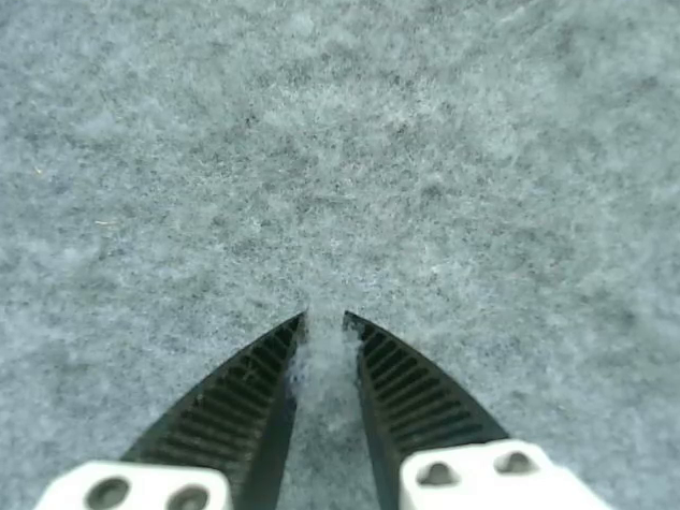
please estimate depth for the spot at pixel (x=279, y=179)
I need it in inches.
5.3 inches.
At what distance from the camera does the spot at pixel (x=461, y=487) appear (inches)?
2.7 inches.
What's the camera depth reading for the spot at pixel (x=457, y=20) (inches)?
5.2 inches.
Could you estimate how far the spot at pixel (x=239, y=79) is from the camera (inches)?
5.4 inches.
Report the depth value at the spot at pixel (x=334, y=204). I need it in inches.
5.2 inches.
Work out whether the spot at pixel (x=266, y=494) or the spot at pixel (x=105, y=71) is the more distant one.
The spot at pixel (x=105, y=71).
